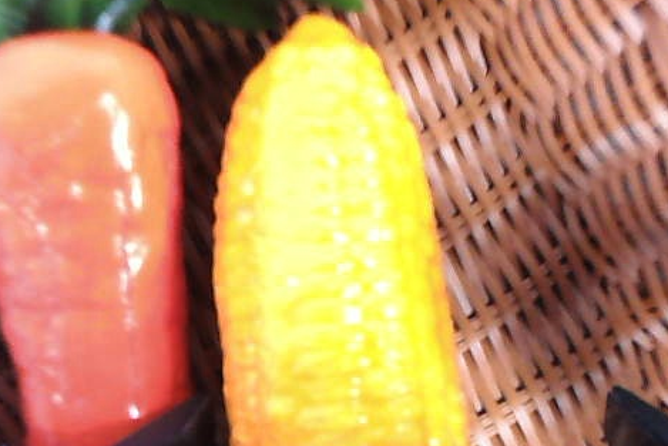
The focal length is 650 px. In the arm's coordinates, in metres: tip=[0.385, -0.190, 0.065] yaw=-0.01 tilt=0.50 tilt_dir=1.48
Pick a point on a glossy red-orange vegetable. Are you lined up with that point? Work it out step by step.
Glossy red-orange vegetable: at (67, 224)
Going straight down, the gripper lands at: (417, 408)
Gap right in the image ≈ -0.062 m
Gap up in the image ≈ 0.033 m
Image right, in the arm's axes = (cos(yaw), sin(yaw)) = (cos(-0.01), sin(-0.01)) = (1.000, -0.010)
Image up, in the arm's axes = (-sin(yaw), cos(yaw)) = (0.010, 1.000)
Move = gap right * image right + gap up * image up = -0.062 * (1.000, -0.010) + 0.033 * (0.010, 1.000) = (-0.062, 0.034) m
Target = tip + move = (0.385, -0.190) + (-0.062, 0.034) = (0.323, -0.156) m
Distance to move = sqrt((-0.062)^2 + 0.034^2) = 0.071 m
Lined up (within 0.02 m)? 0.071 >= 0.02, so no
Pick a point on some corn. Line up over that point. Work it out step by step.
Corn: at (332, 339)
Going straight down, the gripper lands at: (417, 408)
Gap right in the image ≈ -0.015 m
Gap up in the image ≈ 0.013 m
Image right, in the arm's axes = (cos(yaw), sin(yaw)) = (cos(-0.01), sin(-0.01)) = (1.000, -0.010)
Image up, in the arm's axes = (-sin(yaw), cos(yaw)) = (0.010, 1.000)
Move = gap right * image right + gap up * image up = -0.015 * (1.000, -0.010) + 0.013 * (0.010, 1.000) = (-0.015, 0.013) m
Target = tip + move = (0.385, -0.190) + (-0.015, 0.013) = (0.370, -0.177) m
Distance to move = sqrt((-0.015)^2 + 0.013^2) = 0.01985 m
Lined up to begin with (within 0.02 m)? 0.01985 < 0.02, so yes
